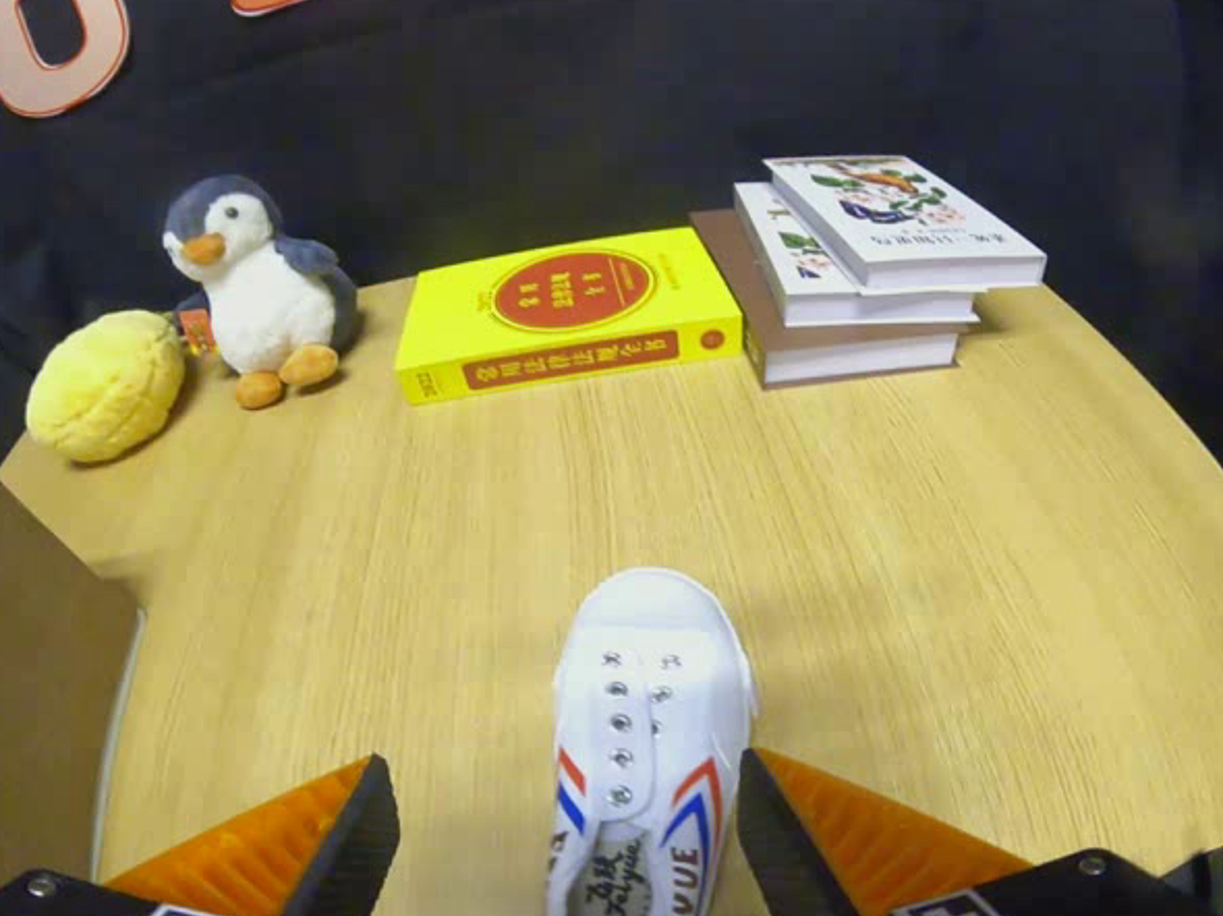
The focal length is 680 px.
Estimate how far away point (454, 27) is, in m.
0.53
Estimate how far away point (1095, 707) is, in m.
0.24
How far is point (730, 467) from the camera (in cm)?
41.2
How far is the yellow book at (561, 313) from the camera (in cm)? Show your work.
Actual size ≈ 26.4 cm
Endpoints: (400, 338), (726, 288)
Size in the image = √((726 - 400)² + (338 - 288)²) = 330 px
Depth = focal length · actual size / size in the image = 680 · 26.4 / 330 = 54.4 cm
